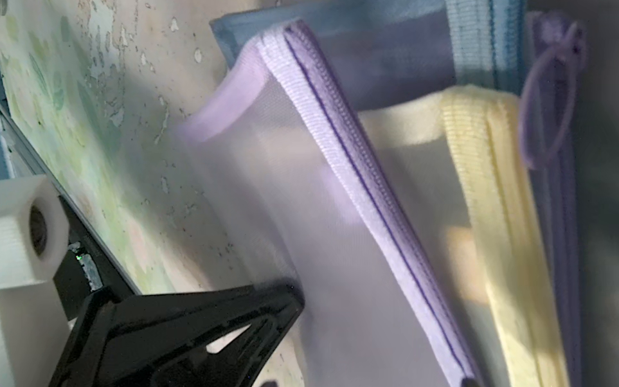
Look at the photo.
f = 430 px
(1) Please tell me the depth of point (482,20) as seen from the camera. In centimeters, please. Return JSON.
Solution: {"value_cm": 8.5}
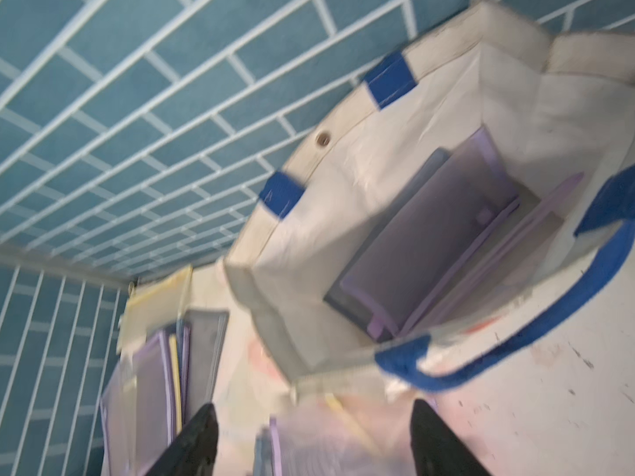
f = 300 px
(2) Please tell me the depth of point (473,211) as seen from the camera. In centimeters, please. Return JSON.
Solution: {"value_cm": 37.5}
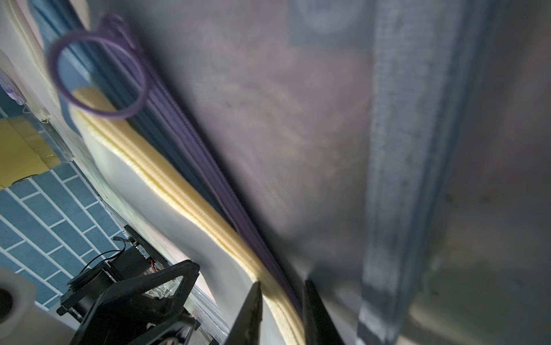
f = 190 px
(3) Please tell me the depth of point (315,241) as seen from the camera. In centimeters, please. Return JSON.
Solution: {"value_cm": 7.5}
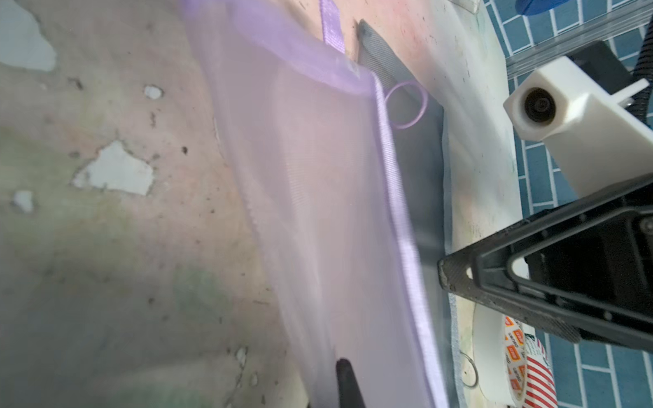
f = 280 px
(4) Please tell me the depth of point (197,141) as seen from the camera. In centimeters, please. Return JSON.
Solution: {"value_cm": 9.1}
